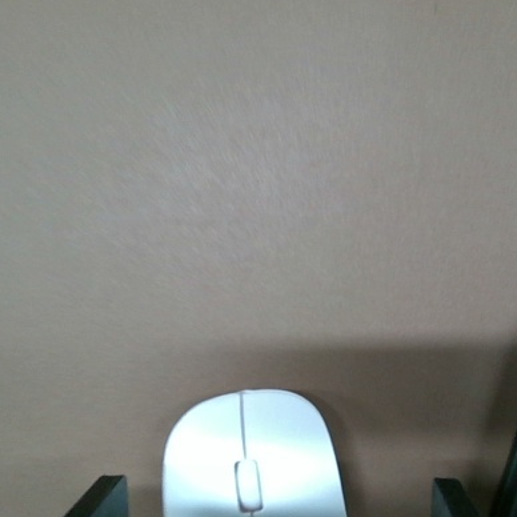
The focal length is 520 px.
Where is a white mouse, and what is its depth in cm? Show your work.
Position in the image: (253, 501)
Opposite edges: (164, 512), (342, 496)
Size in the image = √((342 - 164)² + (512 - 496)²) = 179 px
True size ≈ 5.8 cm
Depth = focal length × true size / size in the image = 520 × 5.8 / 179 = 16.8 cm
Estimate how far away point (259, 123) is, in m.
0.180
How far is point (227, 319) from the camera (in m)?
0.183
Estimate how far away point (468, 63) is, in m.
0.177
